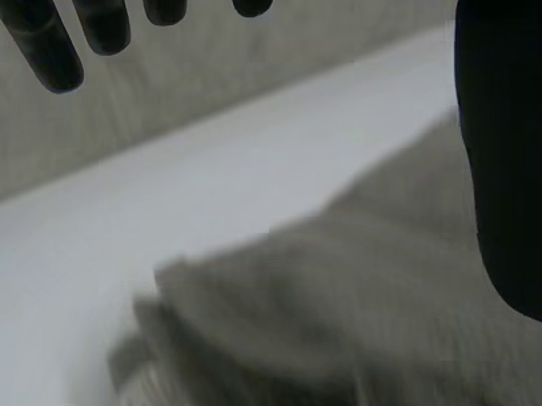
The depth of the spot at pixel x=68, y=151 is 63.6 cm.
Measured from the camera, the farther of the spot at pixel x=417, y=23 and the spot at pixel x=136, y=101 is the spot at pixel x=417, y=23.
The spot at pixel x=115, y=152 and the spot at pixel x=448, y=13 differ in depth, and the closer of them is the spot at pixel x=115, y=152.
The estimated depth of the spot at pixel x=274, y=9 from the camera is 72.1 cm.
The depth of the spot at pixel x=95, y=111 is 64.0 cm.
